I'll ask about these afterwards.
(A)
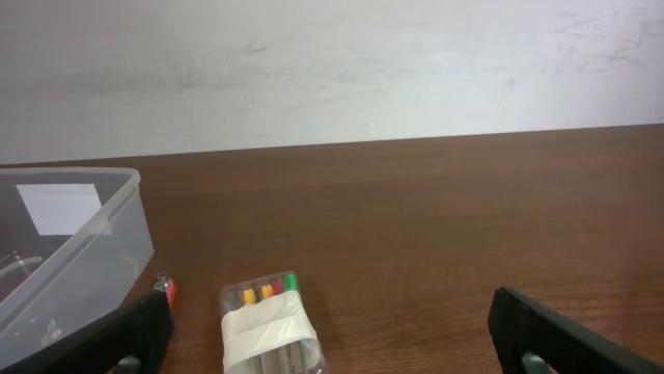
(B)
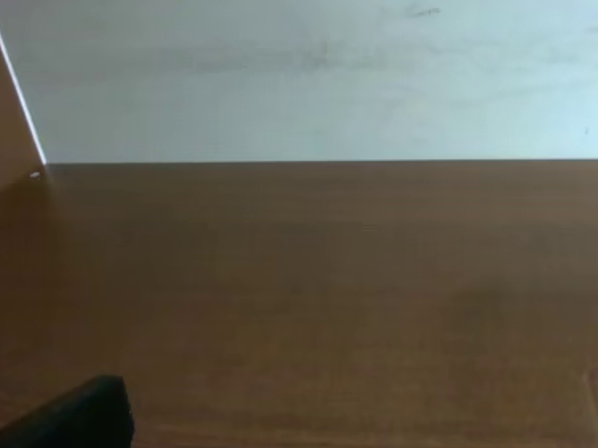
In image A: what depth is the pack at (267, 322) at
Roughly 10.0 in.
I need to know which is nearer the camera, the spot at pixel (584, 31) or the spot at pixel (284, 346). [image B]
The spot at pixel (284, 346) is closer.
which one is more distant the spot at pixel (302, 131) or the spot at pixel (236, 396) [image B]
The spot at pixel (302, 131) is the more distant one.
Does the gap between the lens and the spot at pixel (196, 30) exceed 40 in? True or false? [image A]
False
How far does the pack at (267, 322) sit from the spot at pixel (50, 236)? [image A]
Around 12.0 in.
